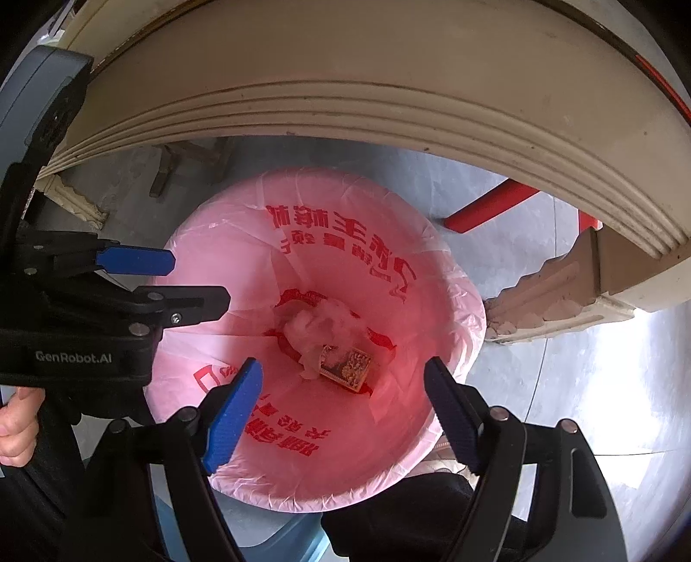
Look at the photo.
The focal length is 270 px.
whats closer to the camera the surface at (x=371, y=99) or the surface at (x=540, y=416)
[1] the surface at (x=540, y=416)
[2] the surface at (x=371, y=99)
2

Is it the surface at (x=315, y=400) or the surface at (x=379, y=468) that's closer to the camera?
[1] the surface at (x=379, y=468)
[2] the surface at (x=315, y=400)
1

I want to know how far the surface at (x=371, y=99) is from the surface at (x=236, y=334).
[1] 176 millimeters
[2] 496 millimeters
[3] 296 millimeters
3

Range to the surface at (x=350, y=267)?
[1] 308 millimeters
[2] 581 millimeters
1

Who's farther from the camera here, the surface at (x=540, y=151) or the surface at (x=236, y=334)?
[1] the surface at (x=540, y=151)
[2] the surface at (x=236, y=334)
2

